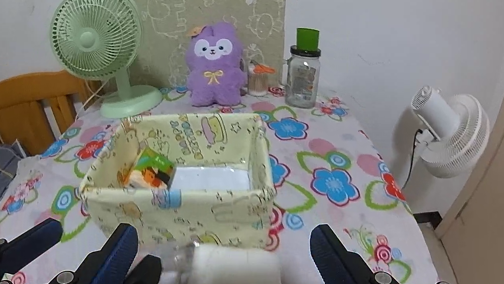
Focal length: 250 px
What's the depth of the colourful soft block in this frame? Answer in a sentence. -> As far as I can tell, the colourful soft block is 32.4 centimetres from the camera.
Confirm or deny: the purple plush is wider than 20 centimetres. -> no
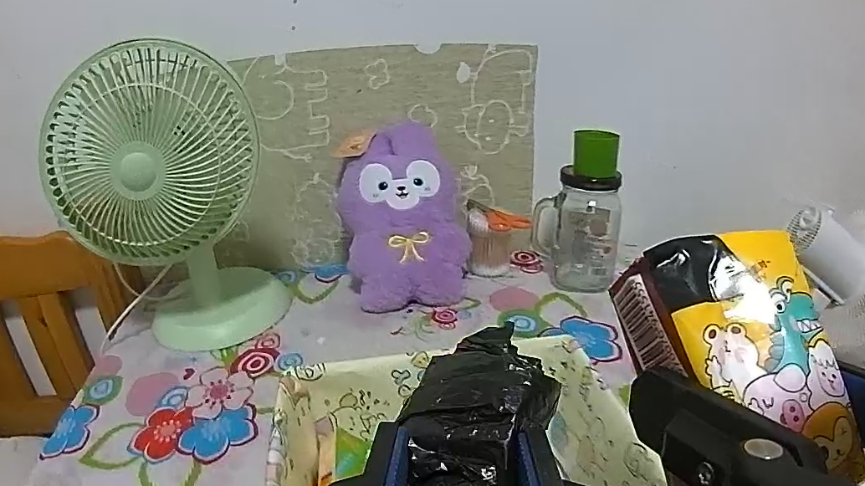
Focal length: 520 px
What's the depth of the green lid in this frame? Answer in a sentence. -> As far as I can tell, the green lid is 53.1 centimetres from the camera.
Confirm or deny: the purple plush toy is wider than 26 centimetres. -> no
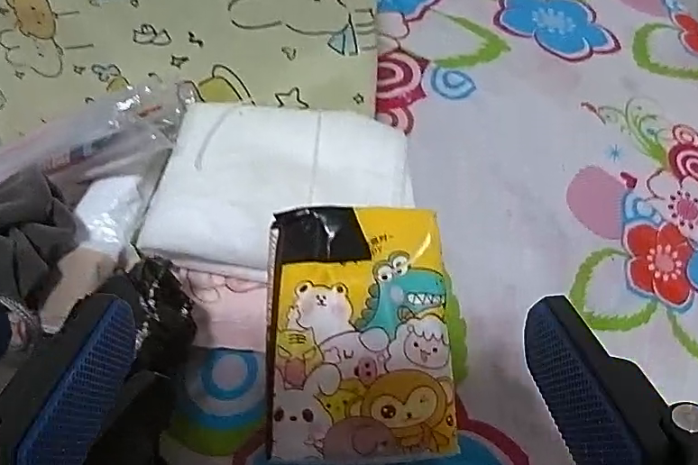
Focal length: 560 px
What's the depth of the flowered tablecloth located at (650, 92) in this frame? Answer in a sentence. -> As far as I can tell, the flowered tablecloth is 26.8 centimetres from the camera.
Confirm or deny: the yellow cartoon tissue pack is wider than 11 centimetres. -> no
